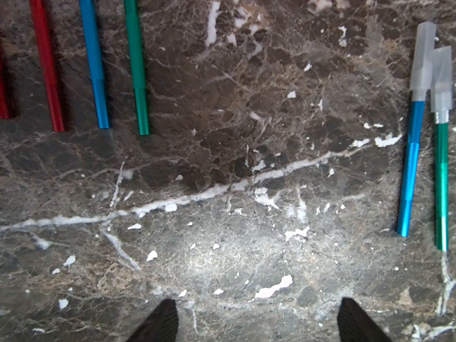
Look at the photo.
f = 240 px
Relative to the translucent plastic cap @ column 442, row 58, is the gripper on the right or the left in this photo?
left
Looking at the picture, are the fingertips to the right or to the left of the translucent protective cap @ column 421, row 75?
left
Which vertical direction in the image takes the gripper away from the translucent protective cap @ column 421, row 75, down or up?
down
